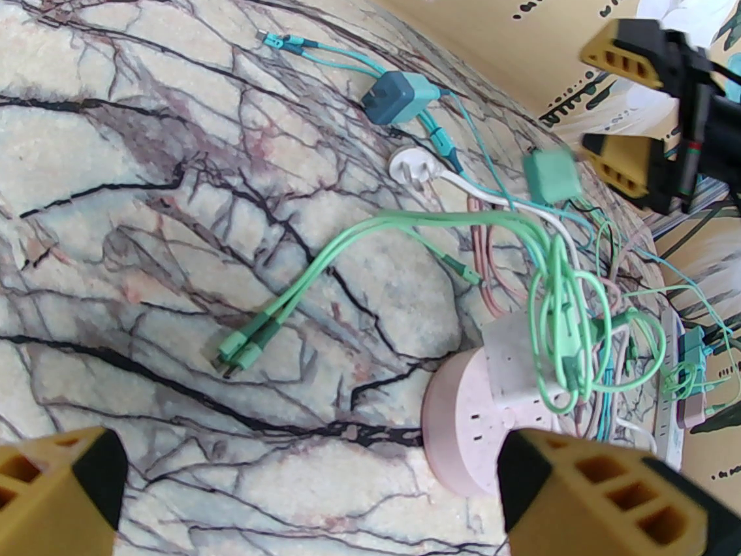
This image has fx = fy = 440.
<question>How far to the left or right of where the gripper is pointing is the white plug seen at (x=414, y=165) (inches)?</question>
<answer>right 3.3</answer>
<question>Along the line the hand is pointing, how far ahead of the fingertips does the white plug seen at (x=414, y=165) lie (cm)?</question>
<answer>22.6</answer>
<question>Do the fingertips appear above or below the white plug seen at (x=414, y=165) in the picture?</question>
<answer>below</answer>
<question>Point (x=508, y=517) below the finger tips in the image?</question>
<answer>yes</answer>
